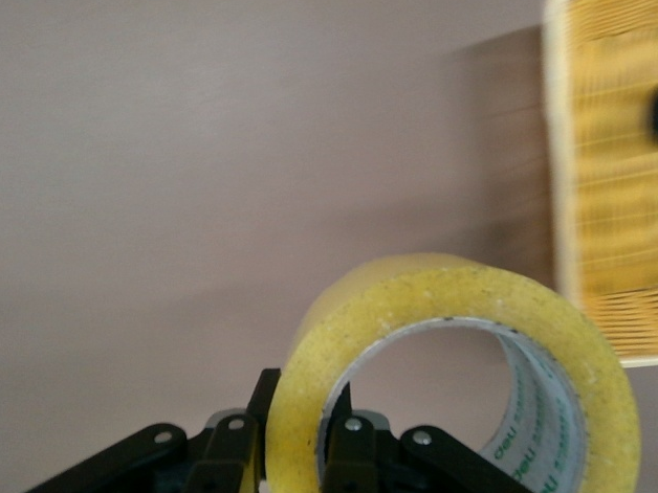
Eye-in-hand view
Operator: Is the spot at pixel (245, 109) or is the spot at pixel (411, 400) the farther one from the camera?
Robot: The spot at pixel (411, 400).
Operator: 700mm — is the spot at pixel (183, 242) closer than that to the camera?
Robot: Yep.
Operator: which of the spot at pixel (20, 269) and the spot at pixel (629, 117) does the camera see from farther away
Robot: The spot at pixel (20, 269).
Operator: Would the spot at pixel (580, 331) be farther from the viewpoint than the spot at pixel (534, 381)?
Robot: Nope.
Operator: Measure how far the spot at pixel (183, 242) and the spot at pixel (629, 117) are from each other. (Unit: mm)
Robot: ~386mm.
